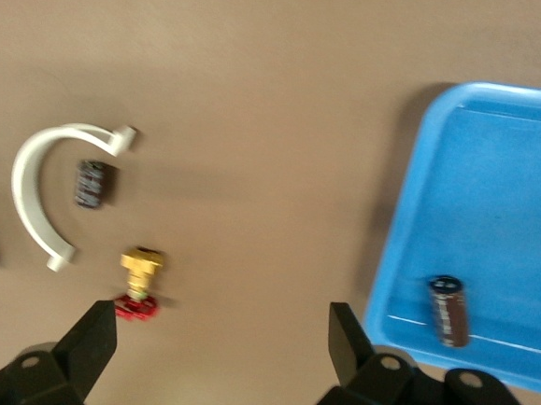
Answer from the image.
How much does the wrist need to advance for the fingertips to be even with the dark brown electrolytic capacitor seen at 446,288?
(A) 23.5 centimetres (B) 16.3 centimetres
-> B
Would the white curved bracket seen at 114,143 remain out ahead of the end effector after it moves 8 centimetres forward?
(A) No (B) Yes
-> B
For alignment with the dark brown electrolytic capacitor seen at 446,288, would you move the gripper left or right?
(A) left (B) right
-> B
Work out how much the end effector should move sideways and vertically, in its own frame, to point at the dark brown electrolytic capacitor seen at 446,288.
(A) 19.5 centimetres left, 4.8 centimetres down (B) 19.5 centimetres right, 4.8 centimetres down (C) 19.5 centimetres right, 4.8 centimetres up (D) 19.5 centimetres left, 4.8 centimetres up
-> B
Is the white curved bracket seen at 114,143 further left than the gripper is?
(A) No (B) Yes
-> B
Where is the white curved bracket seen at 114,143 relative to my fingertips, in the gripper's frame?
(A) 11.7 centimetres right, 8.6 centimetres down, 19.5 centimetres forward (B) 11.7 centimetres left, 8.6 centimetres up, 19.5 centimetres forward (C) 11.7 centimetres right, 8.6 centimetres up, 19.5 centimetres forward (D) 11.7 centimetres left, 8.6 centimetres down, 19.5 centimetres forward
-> B
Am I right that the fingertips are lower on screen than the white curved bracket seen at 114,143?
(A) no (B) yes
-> B
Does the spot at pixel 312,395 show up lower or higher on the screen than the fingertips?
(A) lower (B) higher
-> A
